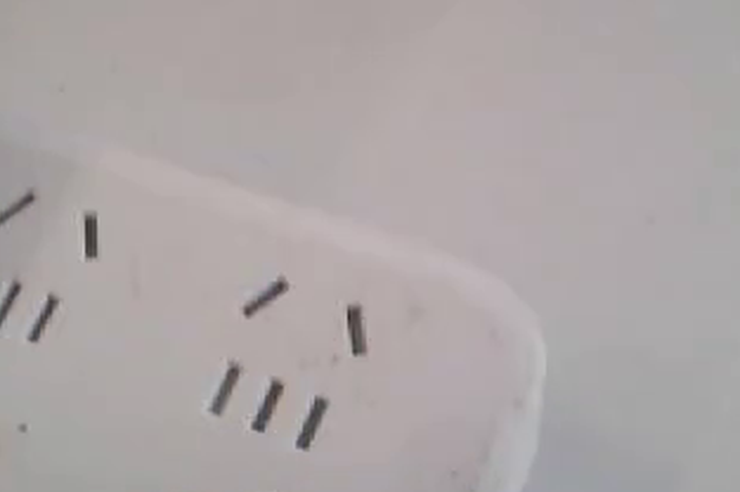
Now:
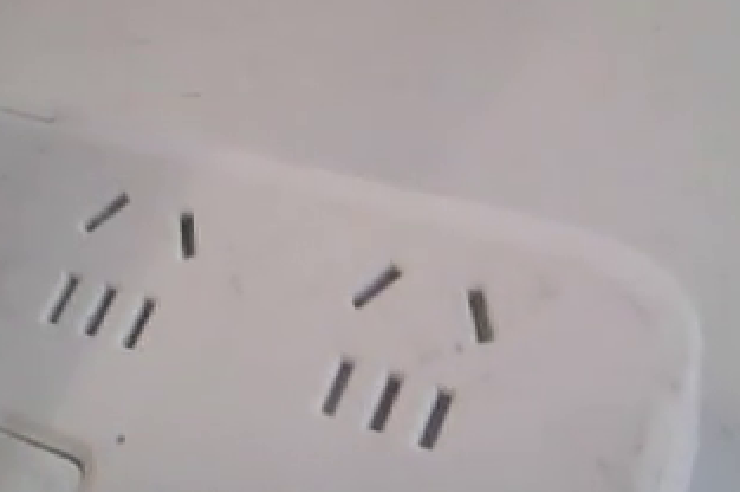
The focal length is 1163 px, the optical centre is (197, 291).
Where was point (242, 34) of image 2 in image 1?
[142, 24]
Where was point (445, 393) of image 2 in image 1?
[321, 400]
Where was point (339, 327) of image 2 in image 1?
[228, 333]
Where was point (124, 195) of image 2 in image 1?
[30, 192]
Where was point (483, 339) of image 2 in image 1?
[357, 352]
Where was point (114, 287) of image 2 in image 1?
[19, 282]
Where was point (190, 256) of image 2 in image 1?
[92, 257]
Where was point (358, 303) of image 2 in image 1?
[247, 312]
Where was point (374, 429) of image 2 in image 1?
[257, 429]
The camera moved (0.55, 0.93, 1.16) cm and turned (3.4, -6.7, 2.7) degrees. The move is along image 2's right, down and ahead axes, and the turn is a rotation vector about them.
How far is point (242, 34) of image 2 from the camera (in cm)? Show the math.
Match in image 1: (142, 24)
Lens distortion: small
With the camera's turn undone = (142, 24) rotated by (-3.4, 6.7, -2.7) degrees = (267, 95)
Disparity in y = 95 - 34 = 61 px
Pixels from centre = 95 - 291 = -196 px
Depth = (focal length * move down - pixels from centre * move ahead) / disparity = (1163 * 0.93 - (-196) * 1.16) / 61 = (1081.59 - (-227.36)) / 61 = 1308.95 / 61 = 21.5 cm
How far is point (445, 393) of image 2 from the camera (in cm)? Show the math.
Match in image 1: (321, 400)
Lens distortion: small
With the camera's turn undone = (321, 400) rotated by (-3.4, 6.7, -2.7) degrees = (469, 464)
Disparity in y = 464 - 393 = 71 px
Pixels from centre = 464 - 291 = 173 px
Depth = (focal length * move down - pixels from centre * move ahead) / disparity = (1163 * 0.93 - 173 * 1.16) / 71 = (1081.59 - 200.68) / 71 = 880.91 / 71 = 12.4 cm
